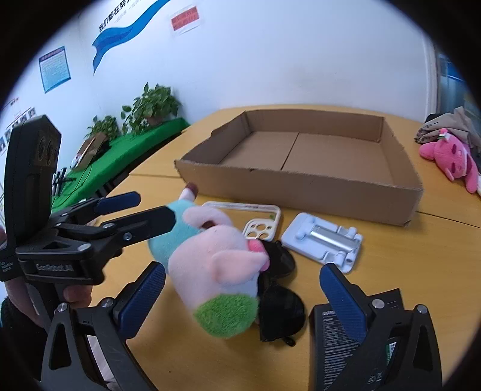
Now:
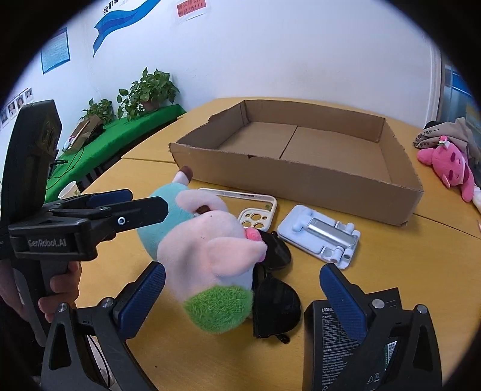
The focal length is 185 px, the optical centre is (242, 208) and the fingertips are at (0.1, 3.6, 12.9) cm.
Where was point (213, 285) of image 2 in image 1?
[219, 293]
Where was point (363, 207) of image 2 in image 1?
[365, 210]
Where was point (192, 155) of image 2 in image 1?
[197, 171]
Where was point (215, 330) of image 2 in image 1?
[222, 336]
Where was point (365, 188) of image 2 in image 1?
[364, 192]
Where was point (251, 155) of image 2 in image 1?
[252, 169]
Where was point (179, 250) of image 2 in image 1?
[187, 263]
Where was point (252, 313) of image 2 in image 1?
[258, 318]
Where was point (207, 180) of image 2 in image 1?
[213, 193]
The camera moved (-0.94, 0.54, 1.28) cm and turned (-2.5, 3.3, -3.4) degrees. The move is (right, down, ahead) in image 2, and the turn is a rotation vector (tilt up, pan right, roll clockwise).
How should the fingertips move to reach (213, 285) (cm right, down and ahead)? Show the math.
Match in image 1: (219, 293)
Lens distortion: small
Corrected for the turn = (219, 293) rotated by (2.5, -3.3, 3.4) degrees = (204, 282)
Shift in x = 204 - 213 = -9 px, too small to triangulate
Depth: about 13.4 cm
Right of the camera: about -2.2 cm
Down from the camera: about 6.0 cm
Offset = (right, down, depth) - fingertips = (-2.2, 6.0, 13.4) - (0.1, 3.6, 12.9) = (-2.3, 2.4, 0.5) cm
Between the fingers? no
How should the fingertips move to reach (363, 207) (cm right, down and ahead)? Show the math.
Match in image 1: (365, 210)
Lens distortion: noticeable, but triangulation still works here
Corrected for the turn = (365, 210) rotated by (2.5, -3.3, 3.4) degrees = (350, 209)
Shift in x = 350 - 363 = -13 px
Pixels from centre = 350 - 242 = 108 px
Depth = (focal length * move right - pixels from centre * move ahead) / shift = (185 * (-0.94) - 108 * 1.28) / (-13) = (-173.9 - 138.24) / (-13) = -312.14 / (-13) = 24.0 cm
Right of the camera: about 18.7 cm
Down from the camera: about -0.1 cm
Offset = (right, down, depth) - fingertips = (18.7, -0.1, 24.0) - (0.1, 3.6, 12.9) = (18.6, -3.7, 11.1) cm
Between the fingers? no
